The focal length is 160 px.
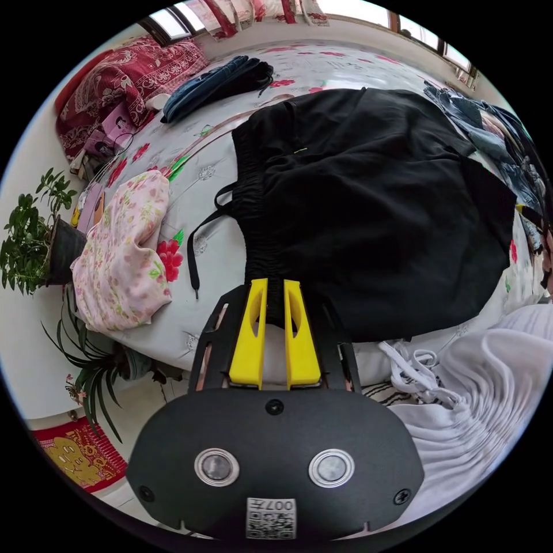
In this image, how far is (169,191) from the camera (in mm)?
264

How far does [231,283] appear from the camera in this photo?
0.715ft

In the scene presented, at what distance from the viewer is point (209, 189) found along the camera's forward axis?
0.808 feet

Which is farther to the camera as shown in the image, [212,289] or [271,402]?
[212,289]

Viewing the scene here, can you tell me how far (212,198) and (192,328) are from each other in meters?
0.218

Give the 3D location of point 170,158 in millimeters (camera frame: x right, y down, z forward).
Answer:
(-274, -311, 276)

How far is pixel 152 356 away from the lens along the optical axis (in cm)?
25.8

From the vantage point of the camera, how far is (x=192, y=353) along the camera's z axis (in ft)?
0.725

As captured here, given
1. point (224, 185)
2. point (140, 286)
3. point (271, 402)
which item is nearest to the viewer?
point (271, 402)

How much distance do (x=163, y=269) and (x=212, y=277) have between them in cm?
9.1

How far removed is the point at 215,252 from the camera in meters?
0.230

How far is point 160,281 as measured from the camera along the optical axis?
215 mm

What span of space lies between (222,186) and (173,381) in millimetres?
1669

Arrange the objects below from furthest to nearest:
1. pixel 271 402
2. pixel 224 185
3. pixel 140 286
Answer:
1. pixel 224 185
2. pixel 140 286
3. pixel 271 402

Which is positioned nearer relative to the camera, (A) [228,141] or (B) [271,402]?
(B) [271,402]

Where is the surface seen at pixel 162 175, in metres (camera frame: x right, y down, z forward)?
(-0.224, -0.203, 0.219)

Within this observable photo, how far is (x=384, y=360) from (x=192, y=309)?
288 mm

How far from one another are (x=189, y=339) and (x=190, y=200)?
244mm

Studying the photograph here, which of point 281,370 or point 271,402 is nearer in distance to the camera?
point 271,402

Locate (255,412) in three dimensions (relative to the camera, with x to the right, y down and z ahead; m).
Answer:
(-0.008, 0.044, 0.044)

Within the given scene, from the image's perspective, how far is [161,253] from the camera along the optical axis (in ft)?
0.834

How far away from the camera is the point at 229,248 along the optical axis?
226mm

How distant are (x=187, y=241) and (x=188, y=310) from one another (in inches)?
4.55
